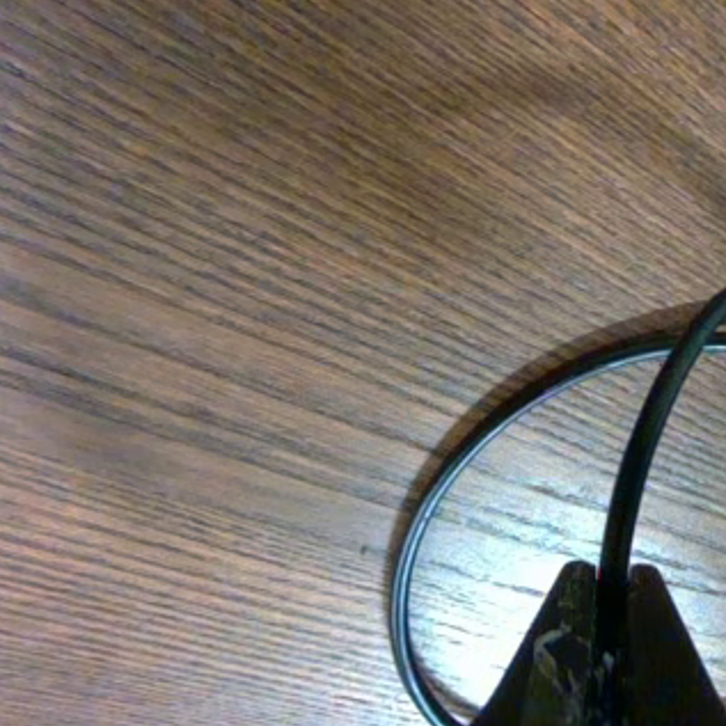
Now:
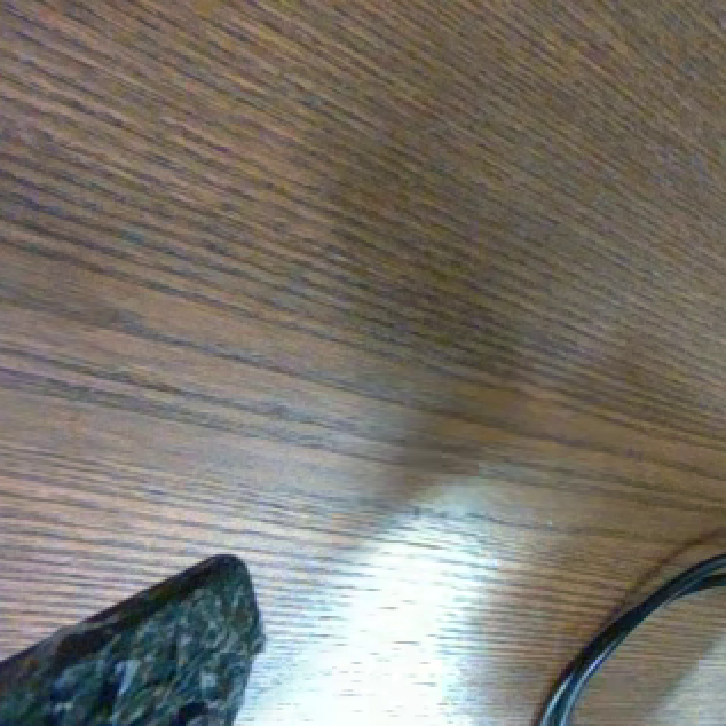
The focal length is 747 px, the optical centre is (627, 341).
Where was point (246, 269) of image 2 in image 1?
[167, 250]
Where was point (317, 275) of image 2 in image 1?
[250, 266]
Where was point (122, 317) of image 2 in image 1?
[26, 289]
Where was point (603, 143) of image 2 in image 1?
[606, 142]
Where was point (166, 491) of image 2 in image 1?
[72, 488]
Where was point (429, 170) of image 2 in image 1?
[386, 157]
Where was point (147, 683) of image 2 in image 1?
on the gripper
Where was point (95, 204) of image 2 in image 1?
out of view
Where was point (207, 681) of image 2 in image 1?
on the gripper
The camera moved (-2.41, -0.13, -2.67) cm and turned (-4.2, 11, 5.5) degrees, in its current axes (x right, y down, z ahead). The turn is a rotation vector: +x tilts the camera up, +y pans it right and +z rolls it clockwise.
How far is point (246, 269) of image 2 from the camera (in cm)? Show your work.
In image 1: (167, 250)
Lens distortion: small
Corrected for the turn = (167, 250) rotated by (4.2, -11, -5.5) degrees = (-78, 235)
Shift in x = -78 − 246 = -324 px
Pixels from centre = -78 − 627 = -705 px
Depth = (focal length × move right − pixels from centre × move ahead) ÷ shift = (747 × (-2.41) − (-705) × (-2.67)) ÷ (-324) = (-1800.27 − 1882.35) ÷ (-324) = -3682.62 ÷ (-324) = 11.4 cm
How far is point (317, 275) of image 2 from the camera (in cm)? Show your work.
In image 1: (250, 266)
Lens distortion: small
Corrected for the turn = (250, 266) rotated by (4.2, -11, -5.5) degrees = (34, 246)
Shift in x = 34 − 317 = -283 px
Pixels from centre = 34 − 627 = -593 px
Depth = (focal length × move right − pixels from centre × move ahead) ÷ shift = (747 × (-2.41) − (-593) × (-2.67)) ÷ (-283) = (-1800.27 − 1583.31) ÷ (-283) = -3383.58 ÷ (-283) = 12.0 cm
